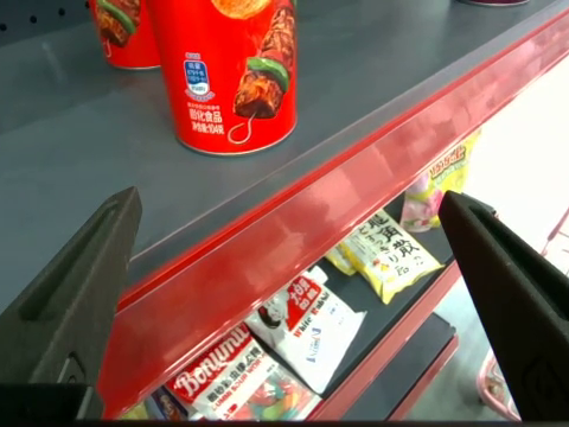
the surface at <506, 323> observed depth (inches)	3.8
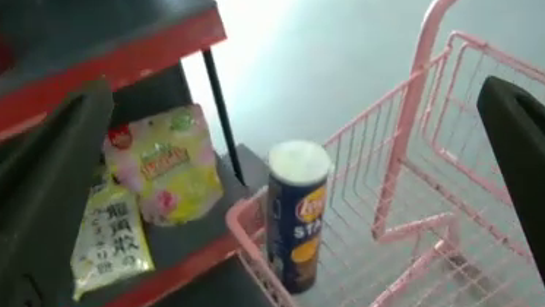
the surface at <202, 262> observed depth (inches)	32.7
